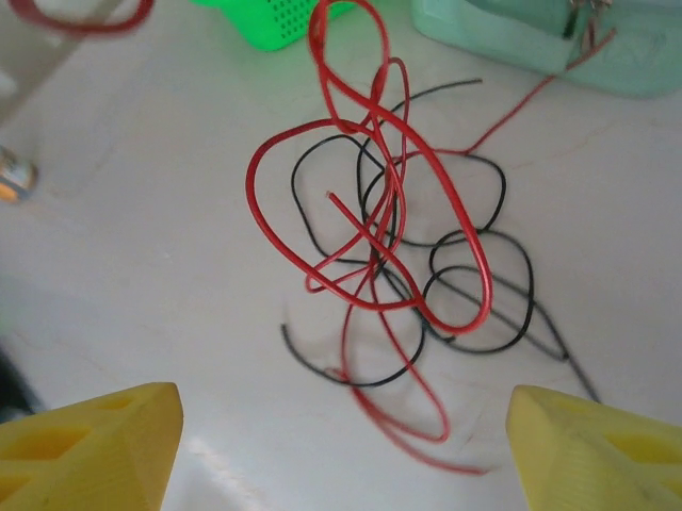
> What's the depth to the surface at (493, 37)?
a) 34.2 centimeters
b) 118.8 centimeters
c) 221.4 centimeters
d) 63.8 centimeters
a)
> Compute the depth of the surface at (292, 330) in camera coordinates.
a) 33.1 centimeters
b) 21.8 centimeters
a)
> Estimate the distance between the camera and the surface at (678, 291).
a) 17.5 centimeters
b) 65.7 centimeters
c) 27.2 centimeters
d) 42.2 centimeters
c)
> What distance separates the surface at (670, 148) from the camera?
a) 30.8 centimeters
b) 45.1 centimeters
a)
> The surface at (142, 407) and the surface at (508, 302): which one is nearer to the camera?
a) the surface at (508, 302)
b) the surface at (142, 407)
b)
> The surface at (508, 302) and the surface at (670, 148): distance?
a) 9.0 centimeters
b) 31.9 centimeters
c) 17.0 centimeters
c)
